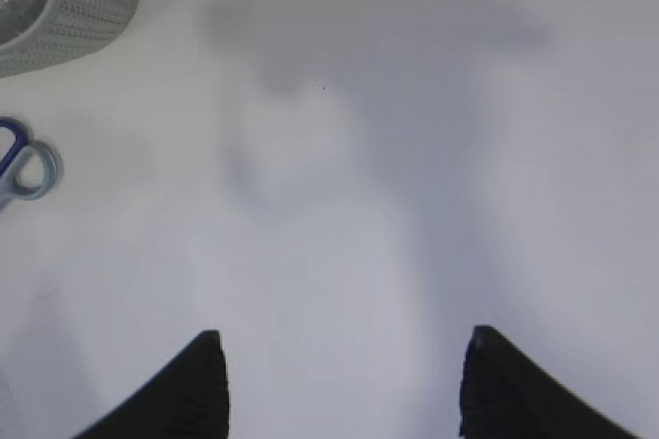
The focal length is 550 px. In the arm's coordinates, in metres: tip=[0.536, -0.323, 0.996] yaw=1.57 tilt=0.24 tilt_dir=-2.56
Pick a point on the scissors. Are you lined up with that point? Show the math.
Scissors: pixel (3, 186)
Spot straight below the gripper: (381, 192)
Gap right in the image ≈ -0.223 m
Gap up in the image ≈ 0.001 m
Image right, in the arm's axes = (cos(yaw), sin(yaw)) = (cos(1.57), sin(1.57)) = (0.001, 1.000)
Image up, in the arm's axes = (-sin(yaw), cos(yaw)) = (-1.000, 0.001)
Move = gap right × image right + gap up × image up = -0.223 × (0.001, 1.000) + 0.001 × (-1.000, 0.001) = (-0.001, -0.223) m
Target = tip + move = (0.536, -0.323) + (-0.001, -0.223) = (0.535, -0.546) m
Length of the move = √((-0.001)² + (-0.223)²) = 0.223 m
Lined up (within 0.02 m)? 0.223 ≥ 0.02, so no
